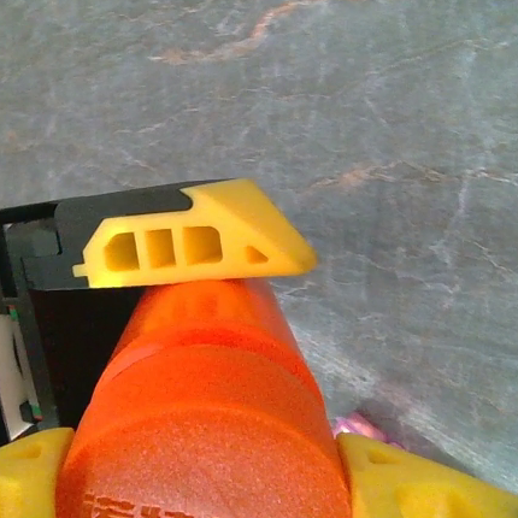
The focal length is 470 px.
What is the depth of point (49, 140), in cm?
45.4
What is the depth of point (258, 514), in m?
0.071
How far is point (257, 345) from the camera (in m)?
0.092
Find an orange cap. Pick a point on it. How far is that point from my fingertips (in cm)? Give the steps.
Where the fingertips would meet: at (215, 458), depth ≈ 9.3 cm
Orange cap: at (201, 469), depth ≈ 7.0 cm
Forward = object depth − fingertip depth = 7.0 − 9.3 = -2.3 cm
Right of the fingertips ≈ -0.2 cm
Down from the fingertips ≈ -0.7 cm
Straight-line distance = √(forward² + right² + down²) = √((-2.3)² + (-0.2)² + (-0.7)²) = 2.4 cm
